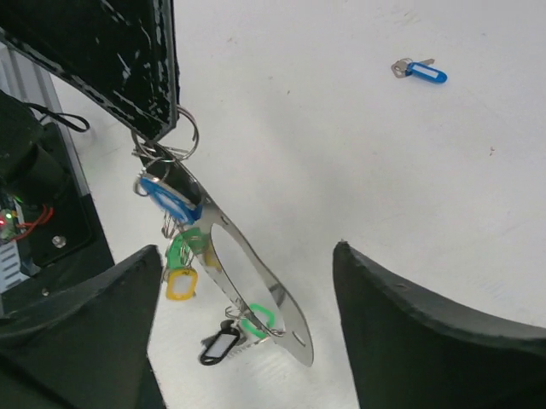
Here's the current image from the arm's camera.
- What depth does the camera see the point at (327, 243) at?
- 14.7 inches
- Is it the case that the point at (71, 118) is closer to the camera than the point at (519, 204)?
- No
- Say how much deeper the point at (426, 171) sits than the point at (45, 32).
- 12.2 inches
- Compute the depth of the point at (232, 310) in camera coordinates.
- 13.7 inches
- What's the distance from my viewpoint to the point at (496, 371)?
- 2.1 inches
